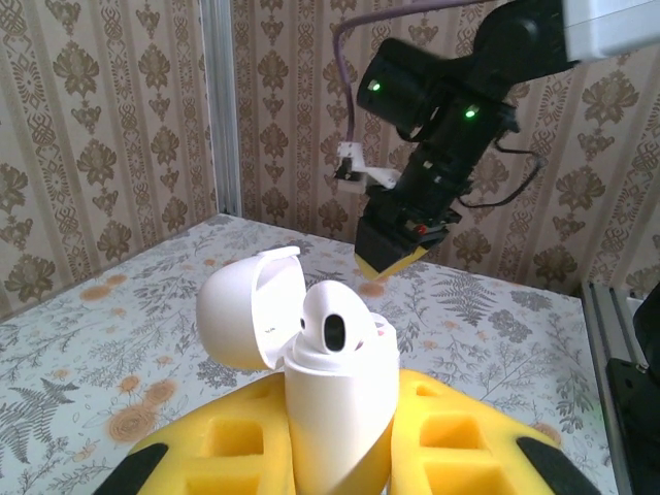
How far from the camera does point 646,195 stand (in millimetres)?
593

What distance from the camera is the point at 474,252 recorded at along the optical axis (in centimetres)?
74.0

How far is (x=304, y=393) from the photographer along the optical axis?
0.215ft

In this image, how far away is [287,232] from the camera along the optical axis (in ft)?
2.63

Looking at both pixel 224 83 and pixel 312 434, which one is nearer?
pixel 312 434

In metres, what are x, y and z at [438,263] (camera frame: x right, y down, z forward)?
(0.204, 0.030, 0.779)

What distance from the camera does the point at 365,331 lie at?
69mm

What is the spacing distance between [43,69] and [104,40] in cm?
10.6

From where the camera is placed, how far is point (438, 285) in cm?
65.1

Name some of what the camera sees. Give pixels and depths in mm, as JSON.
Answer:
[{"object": "open charging case", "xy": [335, 397], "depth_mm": 64}, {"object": "earbud", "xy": [335, 325], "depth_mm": 66}]

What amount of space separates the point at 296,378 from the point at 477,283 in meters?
0.64

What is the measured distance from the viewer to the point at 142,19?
64.4 centimetres

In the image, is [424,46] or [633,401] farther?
[424,46]

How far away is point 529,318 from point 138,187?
0.68 metres

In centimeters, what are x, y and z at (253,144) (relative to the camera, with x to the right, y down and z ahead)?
(-17.1, -22.0, 85.6)

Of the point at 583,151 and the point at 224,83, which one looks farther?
the point at 224,83

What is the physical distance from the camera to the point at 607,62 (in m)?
0.55

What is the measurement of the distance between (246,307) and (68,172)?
2.167 ft
